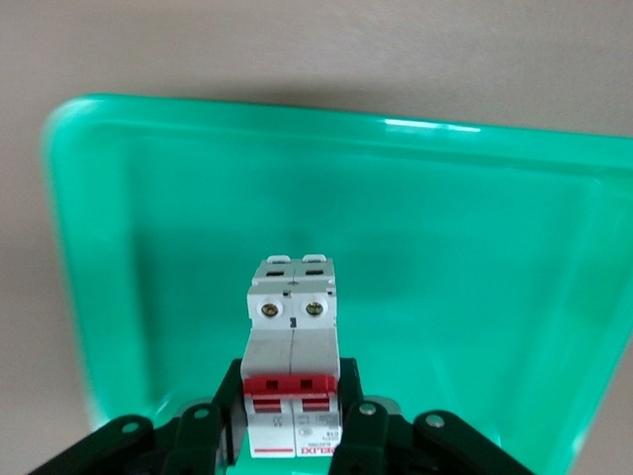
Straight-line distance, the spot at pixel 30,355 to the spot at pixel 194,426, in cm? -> about 26.3 cm
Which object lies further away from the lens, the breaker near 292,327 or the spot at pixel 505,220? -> the spot at pixel 505,220
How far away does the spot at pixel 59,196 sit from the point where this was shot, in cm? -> about 21.1 cm
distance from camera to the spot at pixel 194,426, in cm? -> about 11.0 cm
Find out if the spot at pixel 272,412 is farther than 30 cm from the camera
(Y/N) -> N
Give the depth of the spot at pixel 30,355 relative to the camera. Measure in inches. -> about 11.5 in
